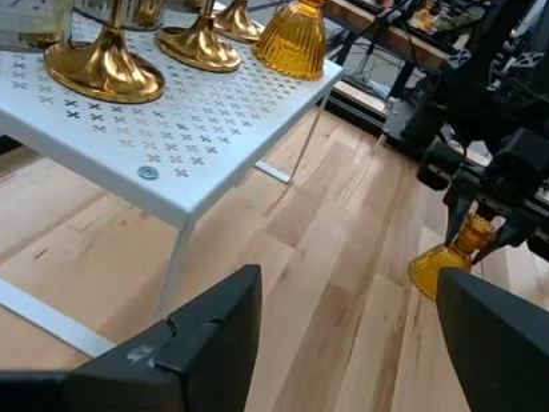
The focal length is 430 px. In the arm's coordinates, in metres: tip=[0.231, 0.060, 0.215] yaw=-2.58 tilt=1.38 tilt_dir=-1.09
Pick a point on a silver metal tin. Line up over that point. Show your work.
Silver metal tin: pixel (5, 12)
Going straight down, the gripper lands: below the picture
Offset right in the picture ≈ -0.181 m
Offset up in the picture ≈ 0.171 m
Picture right, in the arm's axes = (cos(yaw), sin(yaw)) = (cos(-2.58), sin(-2.58)) = (-0.846, -0.533)
Picture up, in the arm's axes = (-sin(yaw), cos(yaw)) = (0.533, -0.846)
Move = offset right · picture right + offset up · picture up = -0.181 · (-0.846, -0.533) + 0.171 · (0.533, -0.846) = (0.244, -0.048) m
New position = tip + move = (0.231, 0.060) + (0.244, -0.048) = (0.475, 0.012) m
Distance to move = √(0.244² + (-0.048)²) = 0.249 m
Lined up before the move (within 0.02 m)? 0.249 ≥ 0.02, so no
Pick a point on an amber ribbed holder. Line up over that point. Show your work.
Amber ribbed holder: pixel (444, 256)
Going straight down, the gripper lands: below the picture
Offset right in the picture ≈ 0.207 m
Offset up in the picture ≈ 0.305 m
Picture right, in the arm's axes = (cos(yaw), sin(yaw)) = (cos(-2.58), sin(-2.58)) = (-0.846, -0.533)
Picture up, in the arm's axes = (-sin(yaw), cos(yaw)) = (0.533, -0.846)
Move = offset right · picture right + offset up · picture up = 0.207 · (-0.846, -0.533) + 0.305 · (0.533, -0.846) = (-0.013, -0.368) m
New position = tip + move = (0.231, 0.060) + (-0.013, -0.368) = (0.218, -0.308) m
Distance to move = √((-0.013)² + (-0.368)²) = 0.368 m
Lined up before the move (within 0.02 m)? 0.368 ≥ 0.02, so no
